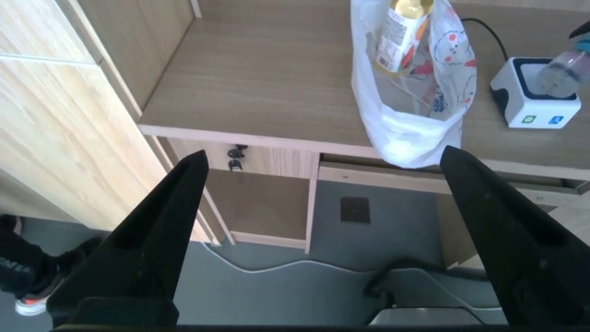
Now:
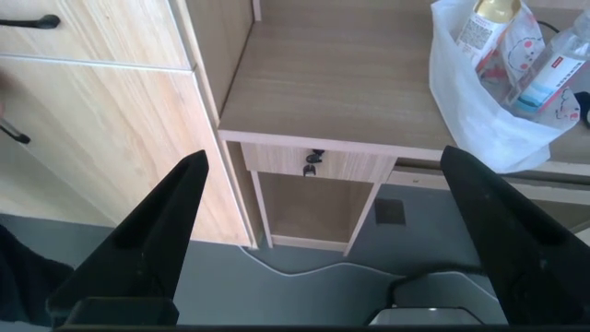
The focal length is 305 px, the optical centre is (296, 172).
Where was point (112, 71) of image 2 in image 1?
[21, 64]
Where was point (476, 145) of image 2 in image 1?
[376, 140]
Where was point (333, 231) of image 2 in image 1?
[292, 229]
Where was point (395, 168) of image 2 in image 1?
[322, 163]
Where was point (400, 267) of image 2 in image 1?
[361, 265]
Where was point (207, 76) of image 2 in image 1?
[118, 69]
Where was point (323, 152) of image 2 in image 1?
[246, 147]
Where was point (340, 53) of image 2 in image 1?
[274, 50]
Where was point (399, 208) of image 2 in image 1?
[364, 206]
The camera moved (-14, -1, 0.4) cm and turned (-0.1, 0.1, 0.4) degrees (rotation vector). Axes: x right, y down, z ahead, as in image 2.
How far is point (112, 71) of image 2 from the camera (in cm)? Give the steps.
Same point in image 1: (21, 64)
Lens distortion: small
With the camera's turn undone = (21, 64) rotated by (0.1, -0.1, -0.4) degrees = (19, 65)
Parallax in x = 19 - 112 = -93 px
Pixels from centre = 19 - 296 = -277 px
Depth = (focal length * move right - pixels from centre * move ahead) / parallax = (305 * (-14) - (-277) * 0.4) / (-93) = (-4270 - (-110.8)) / (-93) = -4159.2 / (-93) = 44.7 cm
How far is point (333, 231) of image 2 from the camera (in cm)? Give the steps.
Same point in image 1: (292, 229)
Lens distortion: small
With the camera's turn undone = (292, 229) rotated by (0.1, -0.1, -0.4) degrees = (292, 228)
Parallax in x = 292 - 333 = -41 px
Pixels from centre = 292 - 296 = -4 px
Depth = (focal length * move right - pixels from centre * move ahead) / parallax = (305 * (-14) - (-4) * 0.4) / (-41) = (-4270 - (-1.6)) / (-41) = -4268.4 / (-41) = 104.1 cm
